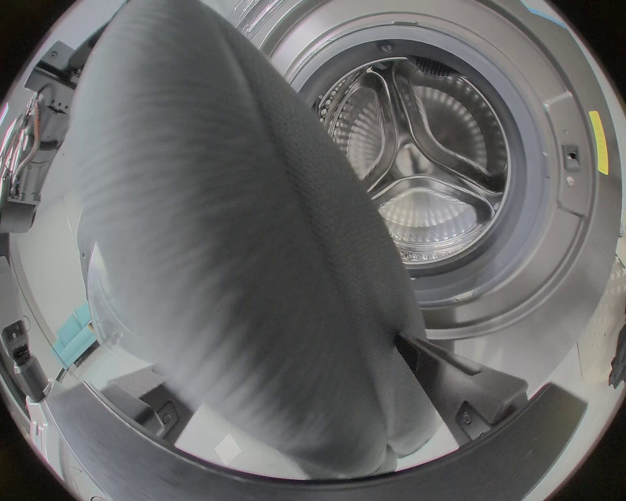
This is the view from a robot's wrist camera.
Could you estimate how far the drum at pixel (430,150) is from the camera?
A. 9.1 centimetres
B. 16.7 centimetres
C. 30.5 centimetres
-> C. 30.5 centimetres
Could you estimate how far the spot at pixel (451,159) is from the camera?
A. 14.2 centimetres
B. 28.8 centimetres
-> B. 28.8 centimetres
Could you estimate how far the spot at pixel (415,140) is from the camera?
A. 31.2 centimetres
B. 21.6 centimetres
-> A. 31.2 centimetres
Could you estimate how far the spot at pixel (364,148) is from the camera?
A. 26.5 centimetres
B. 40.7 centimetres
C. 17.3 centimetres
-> B. 40.7 centimetres
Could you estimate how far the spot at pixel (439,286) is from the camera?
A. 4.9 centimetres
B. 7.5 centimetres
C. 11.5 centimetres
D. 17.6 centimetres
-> D. 17.6 centimetres
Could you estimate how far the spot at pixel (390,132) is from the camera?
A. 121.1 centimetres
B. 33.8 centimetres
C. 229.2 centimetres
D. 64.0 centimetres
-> B. 33.8 centimetres
